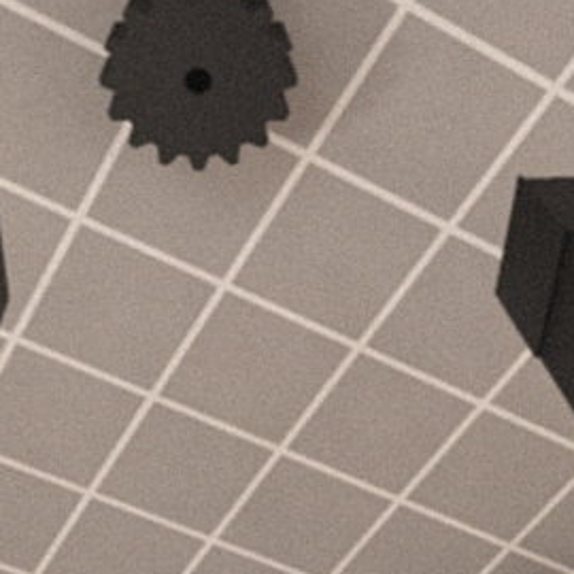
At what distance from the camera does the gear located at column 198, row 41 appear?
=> 6.9 in
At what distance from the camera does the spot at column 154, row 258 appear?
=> 9.0 in
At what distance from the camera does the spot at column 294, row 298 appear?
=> 9.5 in
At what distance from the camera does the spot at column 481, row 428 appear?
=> 10.9 in
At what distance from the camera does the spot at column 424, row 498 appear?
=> 11.5 in
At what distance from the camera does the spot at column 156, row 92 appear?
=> 7.1 in
